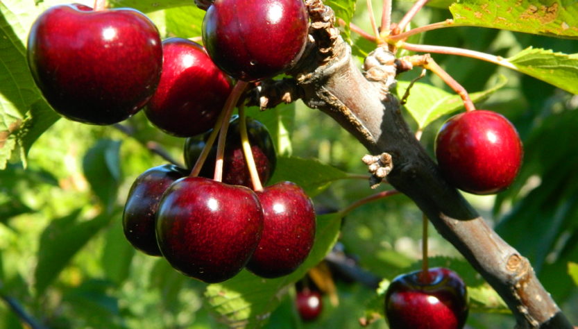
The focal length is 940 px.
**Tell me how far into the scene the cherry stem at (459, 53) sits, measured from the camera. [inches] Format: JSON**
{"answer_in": 8.6}

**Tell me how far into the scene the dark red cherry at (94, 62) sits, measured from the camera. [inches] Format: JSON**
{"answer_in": 6.7}

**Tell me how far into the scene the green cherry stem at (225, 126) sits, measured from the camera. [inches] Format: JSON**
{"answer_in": 8.0}

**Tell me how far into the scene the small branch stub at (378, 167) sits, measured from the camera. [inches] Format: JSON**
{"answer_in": 8.1}

